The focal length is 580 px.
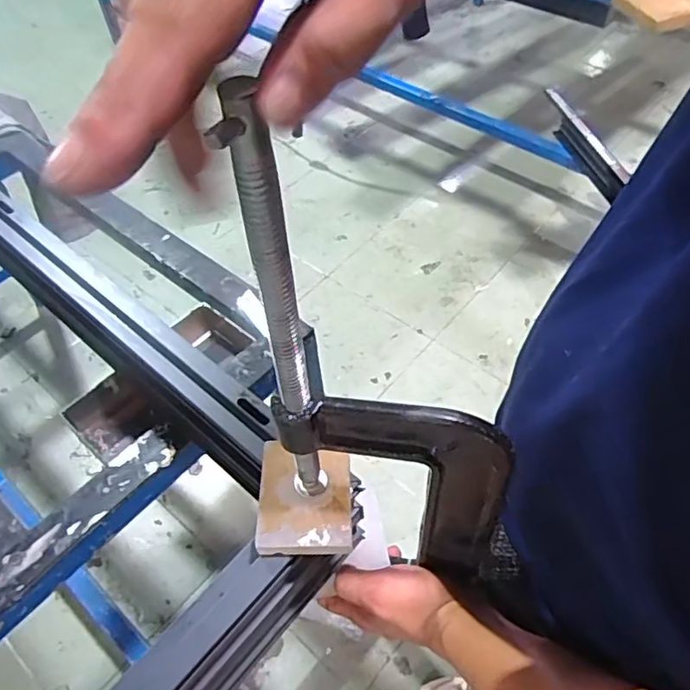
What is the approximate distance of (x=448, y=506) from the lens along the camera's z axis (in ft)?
1.23

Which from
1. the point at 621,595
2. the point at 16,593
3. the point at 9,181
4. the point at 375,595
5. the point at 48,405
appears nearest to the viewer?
the point at 621,595

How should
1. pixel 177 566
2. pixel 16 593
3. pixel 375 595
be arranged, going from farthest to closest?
1. pixel 177 566
2. pixel 16 593
3. pixel 375 595

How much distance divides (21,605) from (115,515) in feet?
0.33

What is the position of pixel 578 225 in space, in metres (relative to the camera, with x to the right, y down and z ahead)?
(0.730, -0.374, 1.828)

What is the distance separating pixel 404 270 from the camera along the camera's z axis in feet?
5.86

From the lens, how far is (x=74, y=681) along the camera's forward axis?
115.9 centimetres

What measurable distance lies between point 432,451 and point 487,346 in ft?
4.32

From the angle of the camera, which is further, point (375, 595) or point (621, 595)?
point (375, 595)

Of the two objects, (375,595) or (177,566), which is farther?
(177,566)

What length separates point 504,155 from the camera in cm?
208.9

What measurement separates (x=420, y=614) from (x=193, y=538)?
103.2 centimetres

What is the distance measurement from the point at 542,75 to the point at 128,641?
8.436 ft

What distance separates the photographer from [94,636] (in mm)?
1197

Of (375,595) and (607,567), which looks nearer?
(607,567)

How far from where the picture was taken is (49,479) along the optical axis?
1433 millimetres

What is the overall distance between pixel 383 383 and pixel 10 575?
1.12 metres

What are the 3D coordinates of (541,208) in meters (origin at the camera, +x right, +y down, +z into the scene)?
(0.637, -0.442, 1.899)

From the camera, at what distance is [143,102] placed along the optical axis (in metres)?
0.14

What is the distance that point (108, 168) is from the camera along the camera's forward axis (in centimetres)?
14.0

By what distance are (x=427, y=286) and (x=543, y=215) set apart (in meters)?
0.48

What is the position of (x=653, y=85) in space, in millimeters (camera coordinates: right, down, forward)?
(1188, -1001, 2258)

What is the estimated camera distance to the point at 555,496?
1.055 ft
